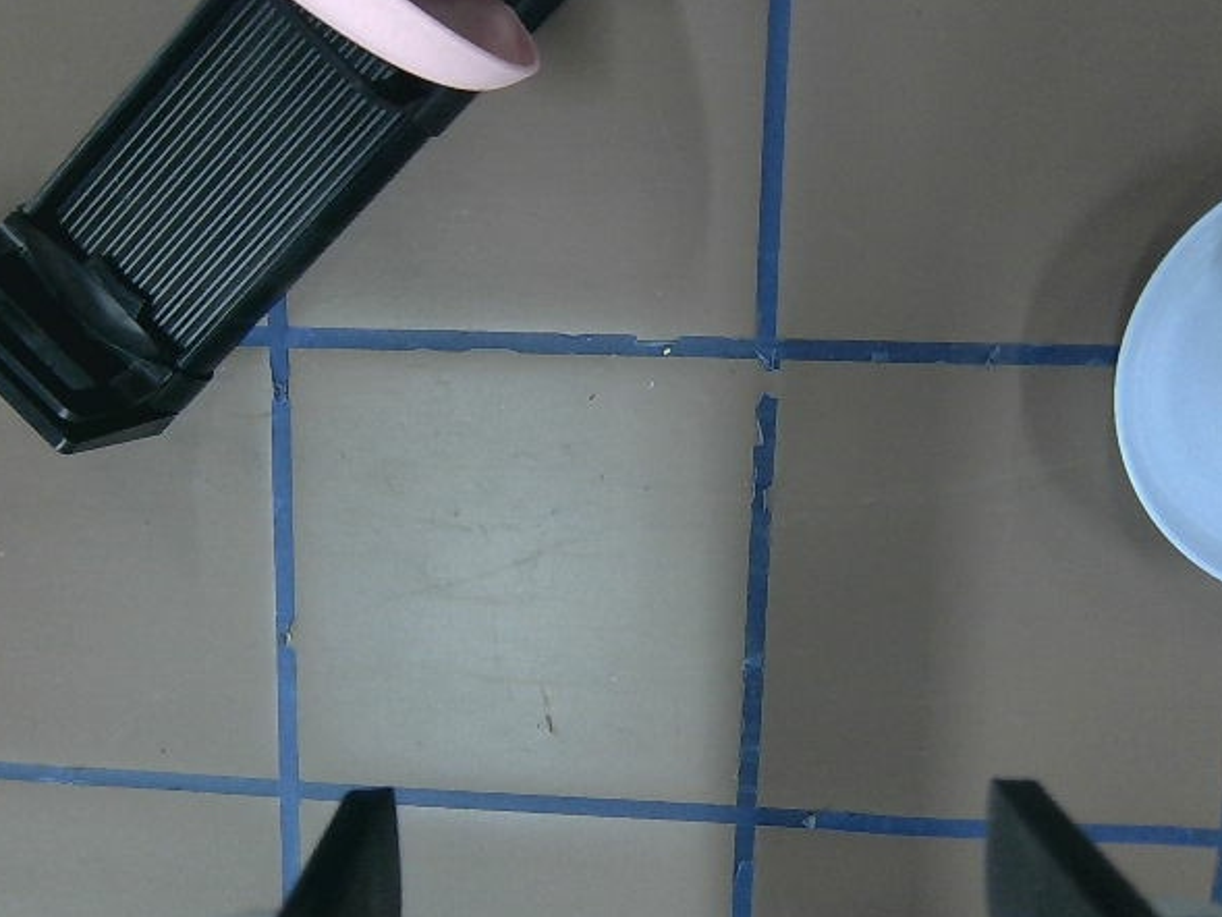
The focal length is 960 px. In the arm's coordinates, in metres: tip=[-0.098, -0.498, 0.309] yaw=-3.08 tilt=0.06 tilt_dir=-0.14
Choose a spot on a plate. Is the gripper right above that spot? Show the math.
Plate: at (1191, 374)
Where the gripper would land: (677, 513)
Offset right in the picture ~ 0.237 m
Offset up in the picture ~ 0.064 m
Picture right, in the arm's axes = (cos(yaw), sin(yaw)) = (cos(-3.08), sin(-3.08)) = (-0.998, -0.062)
Picture up, in the arm's axes = (-sin(yaw), cos(yaw)) = (0.062, -0.998)
Move = offset right * picture right + offset up * picture up = 0.237 * (-0.998, -0.062) + 0.064 * (0.062, -0.998) = (-0.233, -0.079) m
Target = tip + move = (-0.098, -0.498) + (-0.233, -0.079) = (-0.331, -0.577) m
Length of the move = sqrt((-0.233)**2 + (-0.079)**2) = 0.246 m
Lined up (within 0.02 m)? 0.246 >= 0.02, so no
